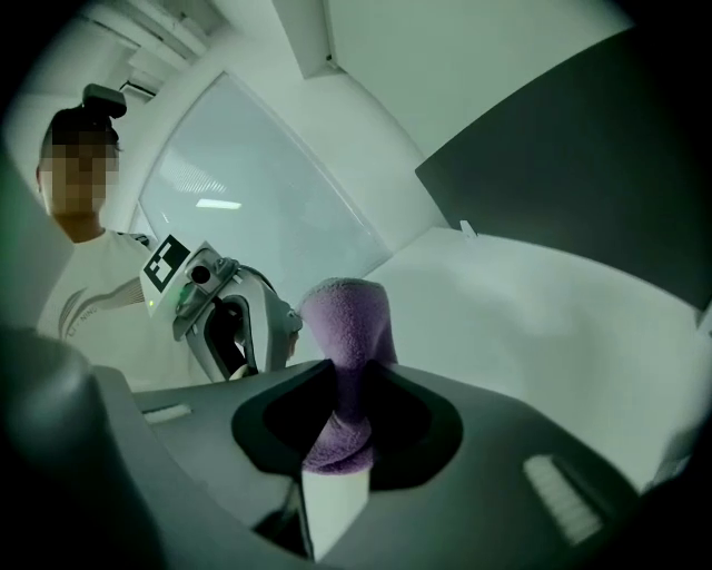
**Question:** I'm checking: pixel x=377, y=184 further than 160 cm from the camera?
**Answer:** No

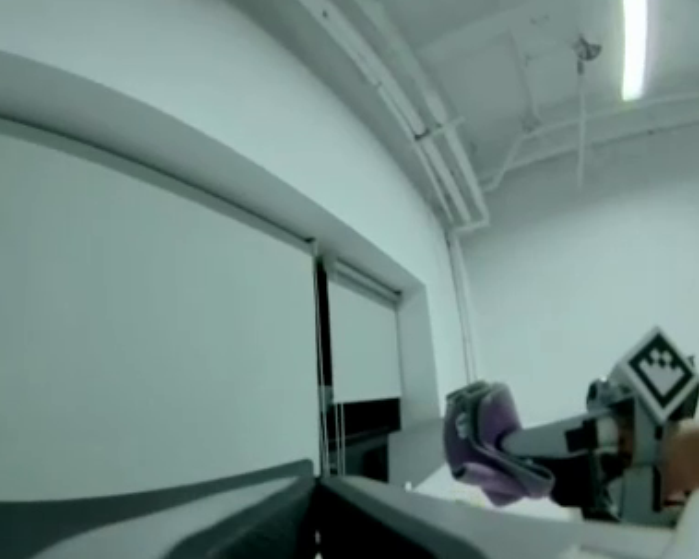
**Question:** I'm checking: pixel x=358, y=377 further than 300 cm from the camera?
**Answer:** No

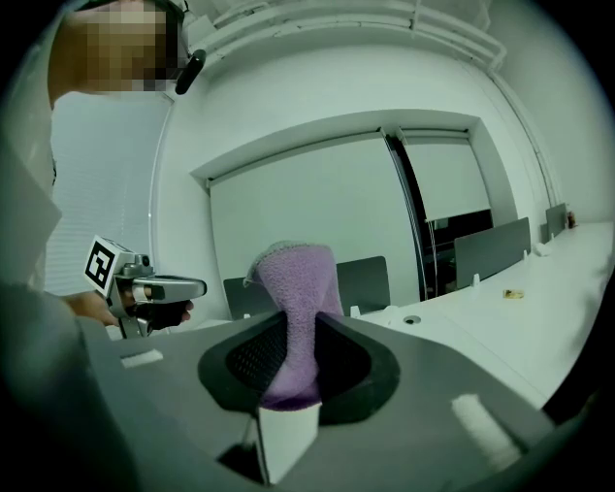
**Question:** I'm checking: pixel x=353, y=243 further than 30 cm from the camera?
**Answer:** Yes

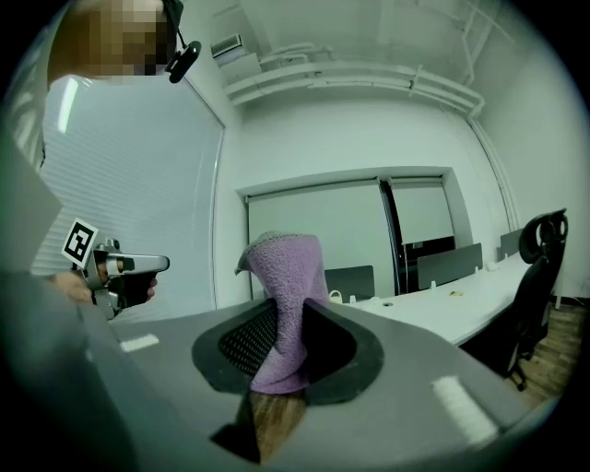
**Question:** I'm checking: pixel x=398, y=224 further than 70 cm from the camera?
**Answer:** Yes

